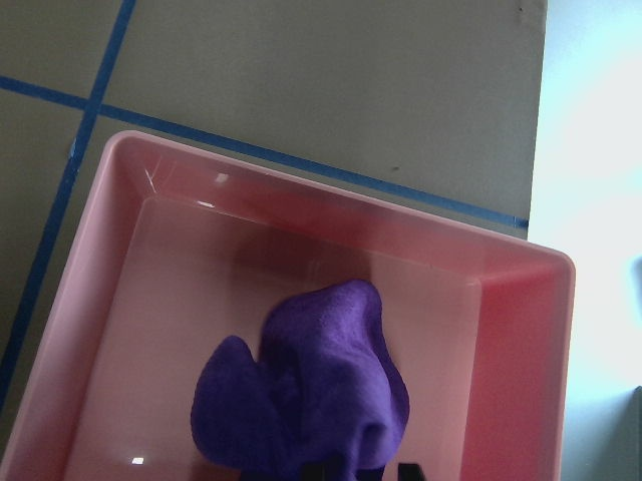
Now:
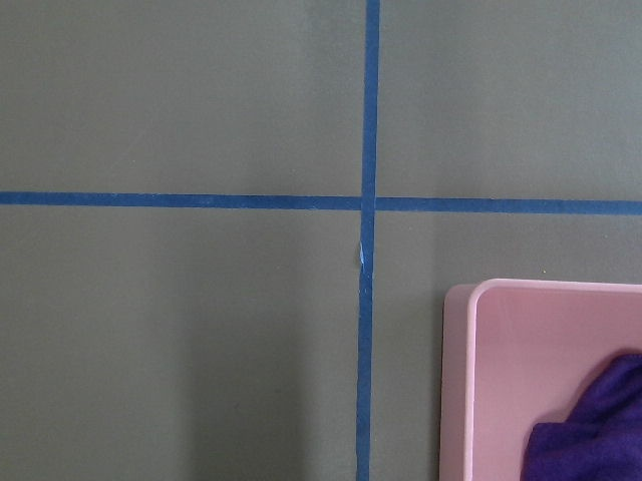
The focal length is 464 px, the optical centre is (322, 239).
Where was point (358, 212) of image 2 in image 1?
[81, 112]
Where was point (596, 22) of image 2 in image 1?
[317, 27]
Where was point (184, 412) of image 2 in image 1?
out of view
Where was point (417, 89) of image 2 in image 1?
[164, 30]
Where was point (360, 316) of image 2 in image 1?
[55, 202]
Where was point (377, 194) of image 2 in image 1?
[103, 101]
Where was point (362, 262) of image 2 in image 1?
[71, 155]
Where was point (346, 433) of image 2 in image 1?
[6, 309]
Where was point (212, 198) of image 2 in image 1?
out of view
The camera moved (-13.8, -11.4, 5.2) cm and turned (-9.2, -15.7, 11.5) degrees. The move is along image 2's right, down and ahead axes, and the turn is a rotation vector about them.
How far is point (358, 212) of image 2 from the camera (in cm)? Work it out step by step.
In image 1: (81, 112)
Lens distortion: small
Without the rotation = (81, 112) rotated by (9.2, 15.7, -11.5) degrees = (192, 82)
Shift in x = 192 - 358 = -166 px
Pixels from centre = 192 - 322 = -130 px
Depth = (focal length * move right - pixels from centre * move ahead) / shift = (464 * (-13.8) - (-130) * 5.2) / (-166) = (-6403.2 - (-676)) / (-166) = -5727.2 / (-166) = 34.5 cm
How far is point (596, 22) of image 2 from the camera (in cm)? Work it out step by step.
In image 1: (317, 27)
Lens distortion: small
Without the rotation = (317, 27) rotated by (9.2, 15.7, -11.5) degrees = (396, -85)
Shift in x = 396 - 596 = -200 px
Pixels from centre = 396 - 322 = 74 px
Depth = (focal length * move right - pixels from centre * move ahead) / shift = (464 * (-13.8) - 74 * 5.2) / (-200) = (-6403.2 - 384.8) / (-200) = -6788 / (-200) = 33.9 cm
